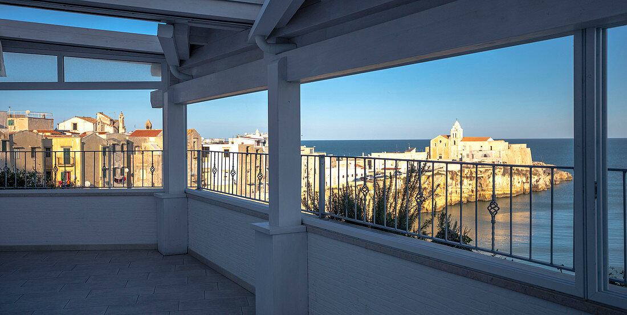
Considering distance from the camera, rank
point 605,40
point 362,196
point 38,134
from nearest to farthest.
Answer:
point 605,40 → point 362,196 → point 38,134

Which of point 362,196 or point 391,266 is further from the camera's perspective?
point 362,196

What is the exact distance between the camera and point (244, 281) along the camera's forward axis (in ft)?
14.5

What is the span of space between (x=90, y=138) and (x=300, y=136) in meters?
5.09

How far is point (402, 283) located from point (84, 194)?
5.00 m

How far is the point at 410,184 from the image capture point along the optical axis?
160 inches

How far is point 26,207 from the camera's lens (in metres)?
5.88

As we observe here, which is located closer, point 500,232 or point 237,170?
point 500,232

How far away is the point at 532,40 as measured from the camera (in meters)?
1.94

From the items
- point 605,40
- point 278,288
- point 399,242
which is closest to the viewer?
point 605,40

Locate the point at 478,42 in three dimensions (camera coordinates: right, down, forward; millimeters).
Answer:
(792, -551, 2020)

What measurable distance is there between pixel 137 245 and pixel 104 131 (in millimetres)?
3444

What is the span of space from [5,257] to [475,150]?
599 cm

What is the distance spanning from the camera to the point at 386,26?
2.50 m

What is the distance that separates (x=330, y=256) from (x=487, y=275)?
4.49 ft

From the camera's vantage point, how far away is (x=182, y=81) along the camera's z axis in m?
5.59

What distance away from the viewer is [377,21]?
269cm

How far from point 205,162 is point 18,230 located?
283 centimetres

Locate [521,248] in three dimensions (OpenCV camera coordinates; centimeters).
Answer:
(133, 58, 268)

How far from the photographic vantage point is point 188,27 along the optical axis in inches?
165

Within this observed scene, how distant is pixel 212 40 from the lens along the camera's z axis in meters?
4.64

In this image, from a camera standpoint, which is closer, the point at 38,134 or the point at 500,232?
the point at 500,232

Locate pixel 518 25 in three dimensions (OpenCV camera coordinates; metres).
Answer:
(0.90, -0.58, 1.86)
